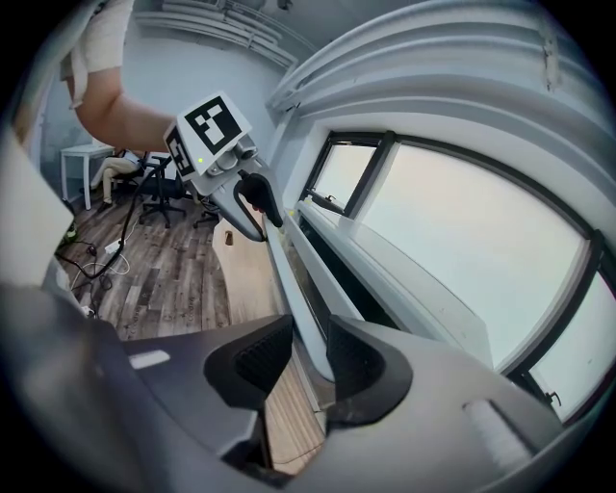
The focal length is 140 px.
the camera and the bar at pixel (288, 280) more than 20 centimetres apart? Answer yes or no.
No
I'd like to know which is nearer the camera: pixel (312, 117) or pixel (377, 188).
pixel (377, 188)
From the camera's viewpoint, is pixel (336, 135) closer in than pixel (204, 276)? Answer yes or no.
No
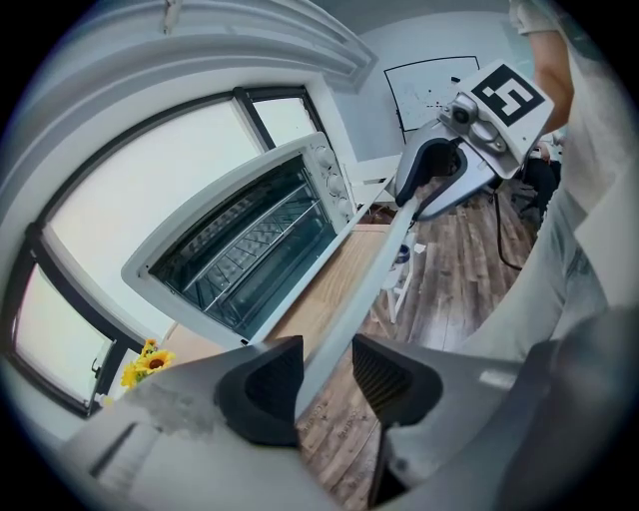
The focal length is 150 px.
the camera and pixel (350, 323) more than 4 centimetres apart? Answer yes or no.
Yes
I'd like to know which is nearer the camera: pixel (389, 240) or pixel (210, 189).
pixel (389, 240)
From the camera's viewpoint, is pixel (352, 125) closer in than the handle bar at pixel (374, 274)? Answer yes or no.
No
